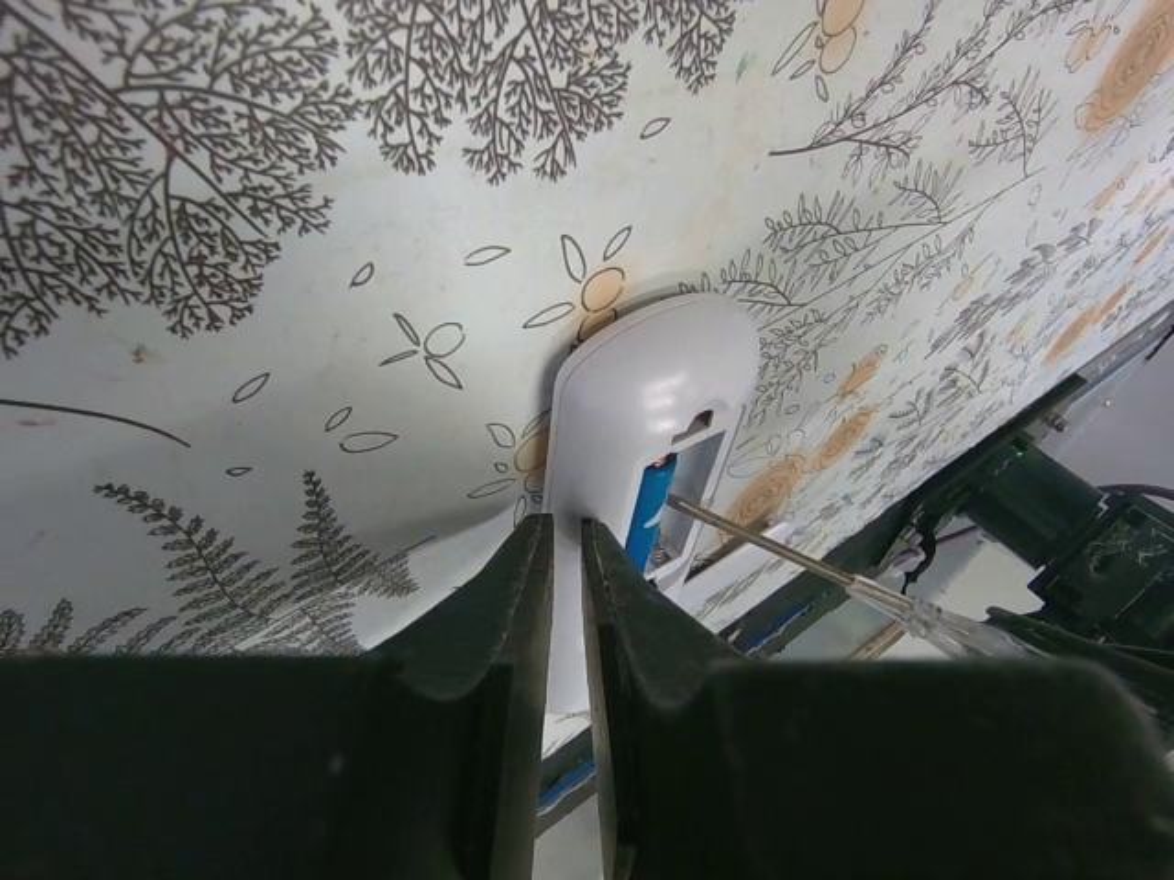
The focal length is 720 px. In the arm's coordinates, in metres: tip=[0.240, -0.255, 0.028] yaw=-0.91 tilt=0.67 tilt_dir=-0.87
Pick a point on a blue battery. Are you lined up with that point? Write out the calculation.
Blue battery: pixel (657, 475)
Going straight down, the gripper lands at: (562, 530)
Error right in the image ≈ 0.019 m
Error up in the image ≈ 0.011 m
Image right, in the arm's axes = (cos(yaw), sin(yaw)) = (cos(-0.91), sin(-0.91)) = (0.614, -0.790)
Image up, in the arm's axes = (-sin(yaw), cos(yaw)) = (0.790, 0.614)
Move = error right * image right + error up * image up = 0.019 * (0.614, -0.790) + 0.011 * (0.790, 0.614) = (0.020, -0.008) m
Target = tip + move = (0.240, -0.255) + (0.020, -0.008) = (0.260, -0.263) m
Distance to move = sqrt(0.020^2 + (-0.008)^2) = 0.022 m
Lined up (within 0.02 m)? 0.022 >= 0.02, so no
